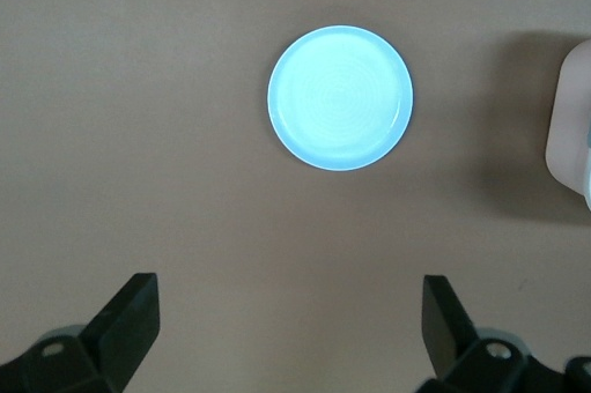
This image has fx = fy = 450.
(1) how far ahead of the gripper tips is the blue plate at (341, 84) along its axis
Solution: roughly 43.1 cm
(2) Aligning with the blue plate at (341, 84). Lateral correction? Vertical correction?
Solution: right 4.0 cm / up 8.5 cm
